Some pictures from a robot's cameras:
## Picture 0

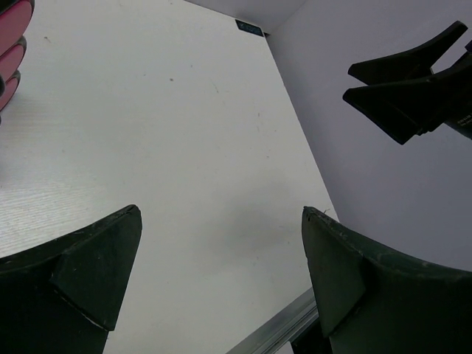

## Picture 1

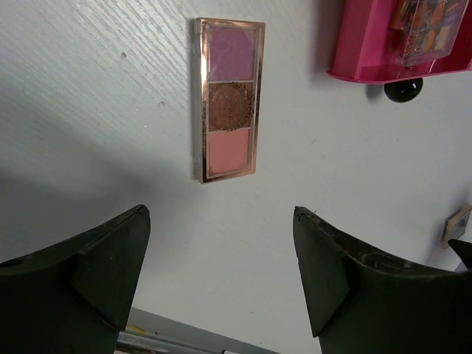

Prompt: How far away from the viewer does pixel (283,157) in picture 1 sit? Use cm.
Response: 24.8 centimeters

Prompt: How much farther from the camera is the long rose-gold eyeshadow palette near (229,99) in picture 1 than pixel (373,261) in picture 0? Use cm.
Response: 11.5 centimeters

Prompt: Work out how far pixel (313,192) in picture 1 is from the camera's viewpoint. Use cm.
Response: 28.7 centimeters

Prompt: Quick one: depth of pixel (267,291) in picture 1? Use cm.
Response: 31.1 centimeters

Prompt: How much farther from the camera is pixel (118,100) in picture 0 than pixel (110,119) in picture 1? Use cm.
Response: 29.9 centimeters

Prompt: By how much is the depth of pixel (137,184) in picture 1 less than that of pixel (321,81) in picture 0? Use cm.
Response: 62.1 centimeters

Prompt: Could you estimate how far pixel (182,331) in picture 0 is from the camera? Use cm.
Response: 40.8 centimeters

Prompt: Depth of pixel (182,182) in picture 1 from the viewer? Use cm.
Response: 20.6 centimeters

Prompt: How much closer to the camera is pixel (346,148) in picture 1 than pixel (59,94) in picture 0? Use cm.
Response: 11.8 centimeters

